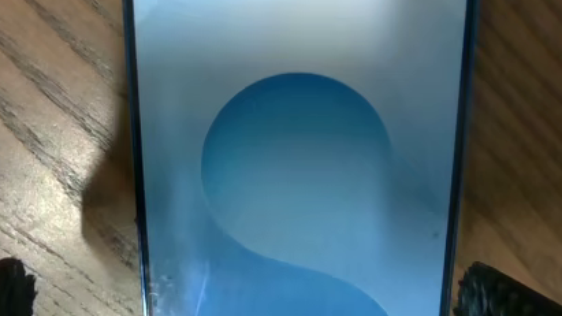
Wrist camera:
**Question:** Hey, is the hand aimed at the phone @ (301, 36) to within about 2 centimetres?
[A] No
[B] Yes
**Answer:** A

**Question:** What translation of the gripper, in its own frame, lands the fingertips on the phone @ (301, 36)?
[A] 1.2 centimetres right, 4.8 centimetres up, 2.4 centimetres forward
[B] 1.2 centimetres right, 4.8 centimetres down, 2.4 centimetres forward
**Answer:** A

